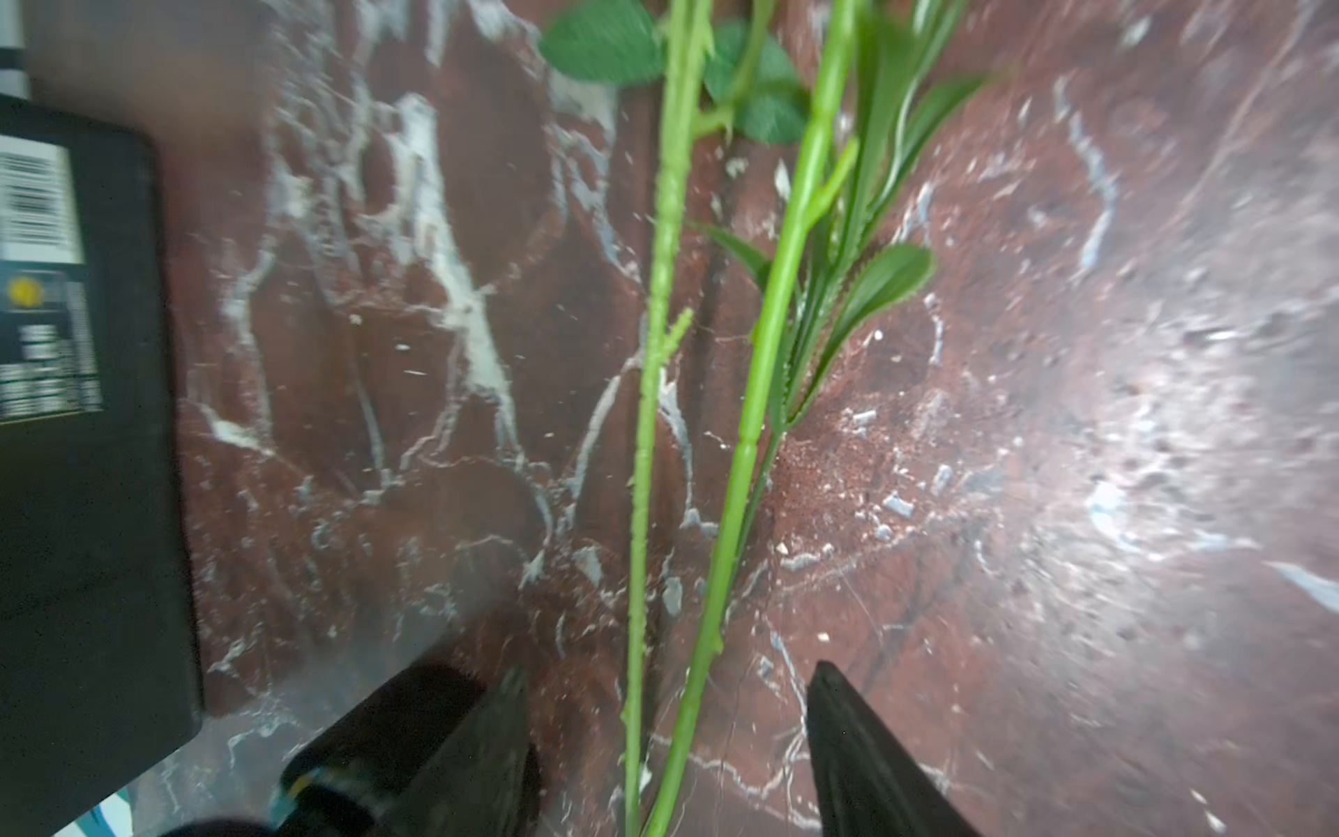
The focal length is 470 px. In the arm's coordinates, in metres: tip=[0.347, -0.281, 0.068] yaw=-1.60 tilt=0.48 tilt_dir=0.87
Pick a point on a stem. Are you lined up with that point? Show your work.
Stem: pixel (681, 91)
Spot straight below the gripper: (720, 585)
Error right in the image ≈ -0.011 m
Error up in the image ≈ 0.118 m
Image right, in the arm's axes = (cos(yaw), sin(yaw)) = (cos(-1.60), sin(-1.60)) = (-0.029, -1.000)
Image up, in the arm's axes = (-sin(yaw), cos(yaw)) = (1.000, -0.029)
Move = error right × image right + error up × image up = -0.011 × (-0.029, -1.000) + 0.118 × (1.000, -0.029) = (0.118, 0.008) m
Goal = tip + move = (0.347, -0.281) + (0.118, 0.008) = (0.465, -0.273) m
Distance to move = √(0.118² + 0.008²) = 0.118 m
Lined up (within 0.02 m)? 0.118 ≥ 0.02, so no
